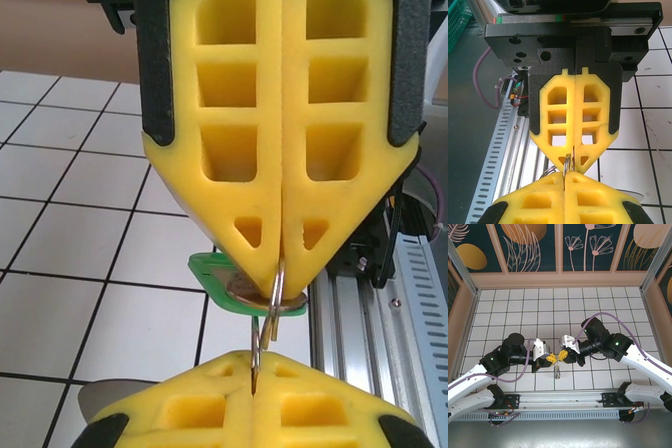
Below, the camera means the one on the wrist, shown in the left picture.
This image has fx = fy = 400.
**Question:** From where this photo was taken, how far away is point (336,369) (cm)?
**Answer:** Somewhere near 33.9 cm.

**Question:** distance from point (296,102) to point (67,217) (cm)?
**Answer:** About 42.5 cm, straight-line.

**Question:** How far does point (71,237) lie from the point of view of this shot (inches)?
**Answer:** Maybe 17.0 in.

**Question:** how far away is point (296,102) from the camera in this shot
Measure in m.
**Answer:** About 0.071 m from the camera.

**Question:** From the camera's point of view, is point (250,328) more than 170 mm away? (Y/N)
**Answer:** Y

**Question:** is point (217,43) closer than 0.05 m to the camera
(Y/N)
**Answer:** N

